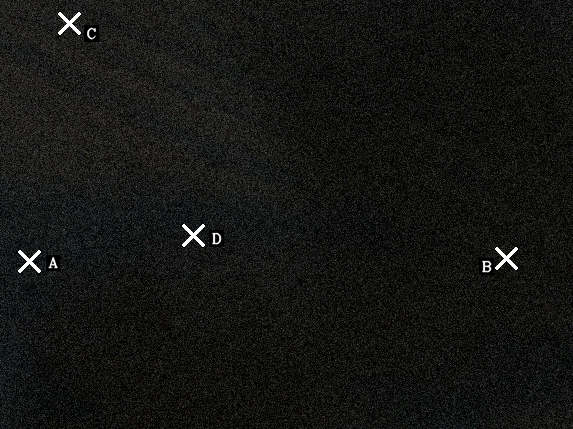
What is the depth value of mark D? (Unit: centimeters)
approximately 18.4 centimeters
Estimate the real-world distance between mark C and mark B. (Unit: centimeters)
approximately 10.3 centimeters
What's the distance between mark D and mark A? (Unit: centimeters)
approximately 3.1 centimeters
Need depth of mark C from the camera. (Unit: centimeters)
approximately 19.1 centimeters
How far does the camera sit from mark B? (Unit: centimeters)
approximately 18.8 centimeters
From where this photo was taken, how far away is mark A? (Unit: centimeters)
approximately 18.0 centimeters
